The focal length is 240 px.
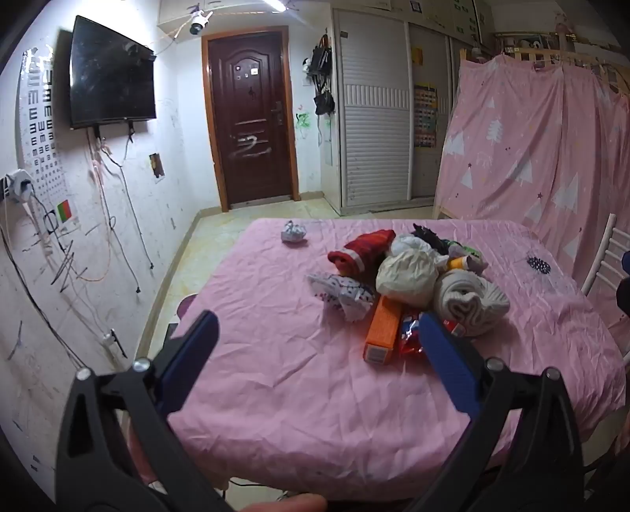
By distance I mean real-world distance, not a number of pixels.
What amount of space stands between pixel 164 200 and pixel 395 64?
7.616 ft

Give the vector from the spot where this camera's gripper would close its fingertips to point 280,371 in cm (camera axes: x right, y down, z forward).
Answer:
(-3.2, 7.0, 5.7)

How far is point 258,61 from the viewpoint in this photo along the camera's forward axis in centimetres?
191.5

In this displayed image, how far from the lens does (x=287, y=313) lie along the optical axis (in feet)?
0.821

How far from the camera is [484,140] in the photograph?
1263 mm

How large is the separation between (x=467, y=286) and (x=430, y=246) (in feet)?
0.242

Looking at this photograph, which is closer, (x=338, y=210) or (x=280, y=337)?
(x=280, y=337)

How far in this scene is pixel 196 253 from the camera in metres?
1.859

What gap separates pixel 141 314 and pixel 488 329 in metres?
1.427

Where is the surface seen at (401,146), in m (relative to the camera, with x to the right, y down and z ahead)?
(0.794, -0.989, 2.105)

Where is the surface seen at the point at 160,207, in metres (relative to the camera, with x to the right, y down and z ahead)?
(-1.177, -0.308, 1.512)

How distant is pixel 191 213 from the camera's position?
7.416 ft

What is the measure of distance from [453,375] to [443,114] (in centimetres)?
278.8

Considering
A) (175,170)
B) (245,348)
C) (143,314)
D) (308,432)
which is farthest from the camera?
(175,170)

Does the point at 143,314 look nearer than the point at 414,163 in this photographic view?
Yes

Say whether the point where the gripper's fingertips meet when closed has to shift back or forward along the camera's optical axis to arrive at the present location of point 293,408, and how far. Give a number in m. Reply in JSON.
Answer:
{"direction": "forward", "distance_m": 0.025}

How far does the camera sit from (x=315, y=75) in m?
1.855

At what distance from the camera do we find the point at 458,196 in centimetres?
158.7

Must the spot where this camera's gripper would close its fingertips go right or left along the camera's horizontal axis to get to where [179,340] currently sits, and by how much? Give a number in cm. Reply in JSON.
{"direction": "left", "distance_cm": 5.5}

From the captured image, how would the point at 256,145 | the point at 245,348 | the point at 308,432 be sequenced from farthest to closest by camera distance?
the point at 256,145, the point at 245,348, the point at 308,432

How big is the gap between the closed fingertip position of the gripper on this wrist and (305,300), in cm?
13.8

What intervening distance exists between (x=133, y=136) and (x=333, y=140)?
5.388ft

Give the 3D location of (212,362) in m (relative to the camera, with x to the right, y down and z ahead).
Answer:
(-0.099, 0.106, 0.192)

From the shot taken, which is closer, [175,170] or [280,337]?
[280,337]

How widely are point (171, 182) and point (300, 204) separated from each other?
1394 mm

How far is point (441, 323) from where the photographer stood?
0.099 metres

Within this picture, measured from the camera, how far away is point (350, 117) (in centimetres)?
186.8
